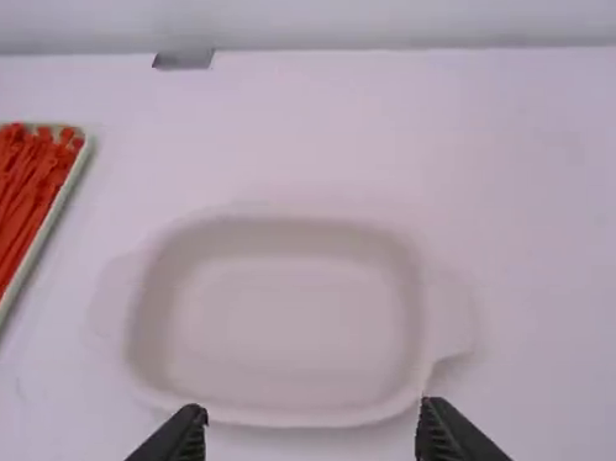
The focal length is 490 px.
Q: Is the spot at (x=559, y=10) more in the foreground than the spot at (x=109, y=53)?
A: Yes
Q: Is the spot at (x=54, y=297) more in the foreground than the spot at (x=248, y=65)?
A: Yes
Q: Is the dish at (x=285, y=319) more in the foreground than the spot at (x=390, y=61)?
A: Yes
Q: Along the viewing direction, how far away is the spot at (x=31, y=300) (mm)?
A: Looks like 361 millimetres.
Q: How distant is the spot at (x=390, y=61) from the dish at (x=285, y=319) (mm)?
A: 303 millimetres or so.
Q: What's the depth to the spot at (x=337, y=306) (mm)?
A: Depth: 331 millimetres.
Q: How far off is the spot at (x=109, y=53) from the spot at (x=559, y=10) (mm)?
A: The distance is about 490 millimetres.
Q: What's the straight distance from the spot at (x=337, y=306) over to the spot at (x=248, y=65) (mm)?
A: I get 300 millimetres.
